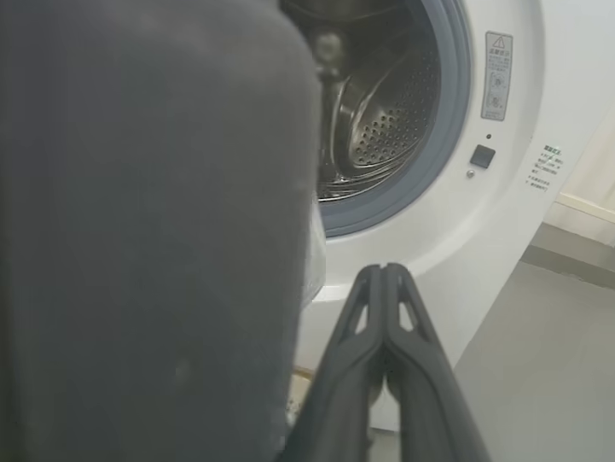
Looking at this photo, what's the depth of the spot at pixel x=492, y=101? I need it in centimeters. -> 38.0cm
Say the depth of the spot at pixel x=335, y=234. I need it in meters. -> 0.478m
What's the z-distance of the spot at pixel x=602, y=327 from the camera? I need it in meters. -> 1.028m
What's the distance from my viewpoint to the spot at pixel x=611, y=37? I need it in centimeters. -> 32.2cm
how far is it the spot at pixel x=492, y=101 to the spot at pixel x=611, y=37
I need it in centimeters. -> 11.7cm
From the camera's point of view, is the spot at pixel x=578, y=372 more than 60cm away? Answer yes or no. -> yes
